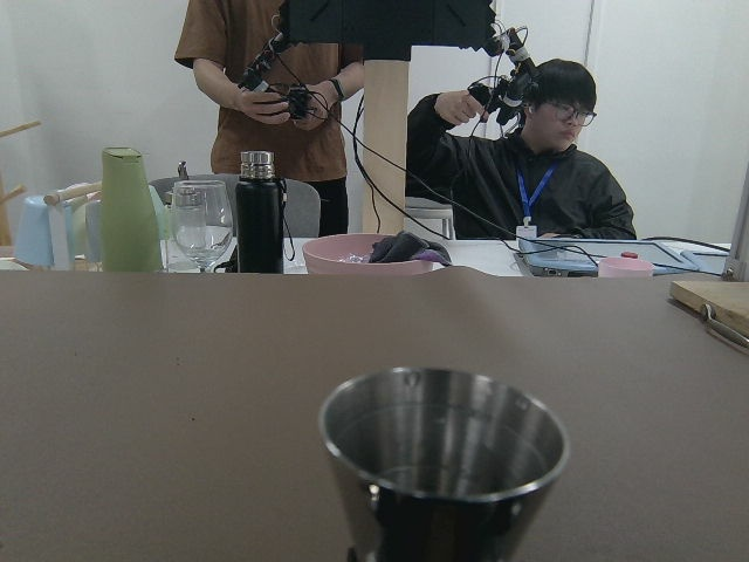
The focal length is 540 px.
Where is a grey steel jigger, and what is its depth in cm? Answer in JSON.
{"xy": [448, 457], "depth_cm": 22.1}
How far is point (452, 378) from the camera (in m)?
0.230
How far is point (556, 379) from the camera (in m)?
0.383
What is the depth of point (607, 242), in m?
1.178
